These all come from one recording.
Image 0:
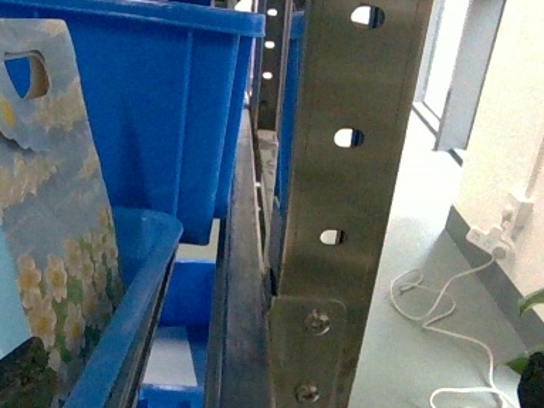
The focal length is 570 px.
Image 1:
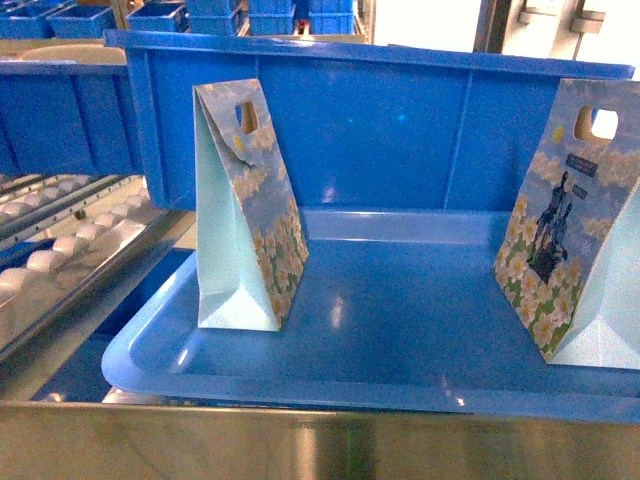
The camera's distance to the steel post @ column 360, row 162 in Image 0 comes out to 248 mm.
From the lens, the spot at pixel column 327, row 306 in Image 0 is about 275 mm away.
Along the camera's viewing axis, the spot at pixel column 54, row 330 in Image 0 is 221 mm out.
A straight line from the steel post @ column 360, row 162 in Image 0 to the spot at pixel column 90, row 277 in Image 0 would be 137 mm long.
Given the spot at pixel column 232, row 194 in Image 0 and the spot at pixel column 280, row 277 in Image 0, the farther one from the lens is the spot at pixel column 232, row 194 in Image 0.
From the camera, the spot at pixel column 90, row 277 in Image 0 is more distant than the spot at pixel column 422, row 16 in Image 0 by 45 mm.
